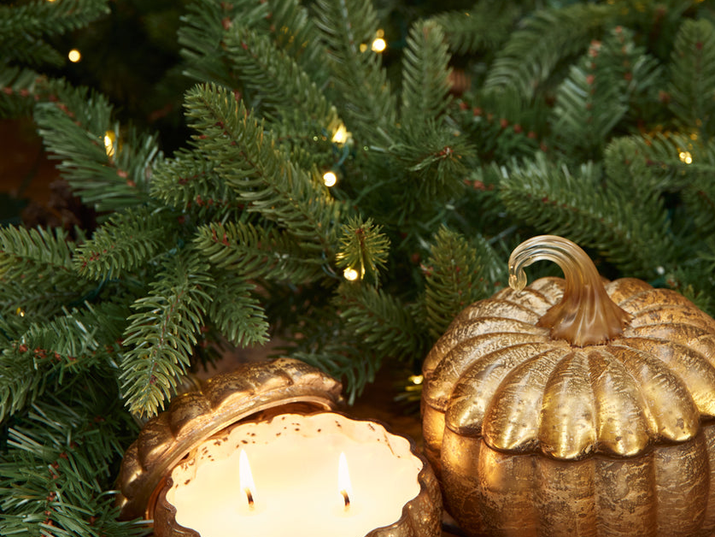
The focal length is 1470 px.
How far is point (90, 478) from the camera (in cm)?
74.4
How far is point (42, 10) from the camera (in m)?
0.88
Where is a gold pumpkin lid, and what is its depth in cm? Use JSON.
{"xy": [580, 362], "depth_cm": 70.0}
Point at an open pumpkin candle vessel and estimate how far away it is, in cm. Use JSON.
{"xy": [284, 511], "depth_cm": 72.6}
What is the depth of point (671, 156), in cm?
87.3
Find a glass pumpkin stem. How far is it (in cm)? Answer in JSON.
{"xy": [578, 296], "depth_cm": 72.0}
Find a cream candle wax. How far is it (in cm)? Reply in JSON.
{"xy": [295, 482], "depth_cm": 74.7}
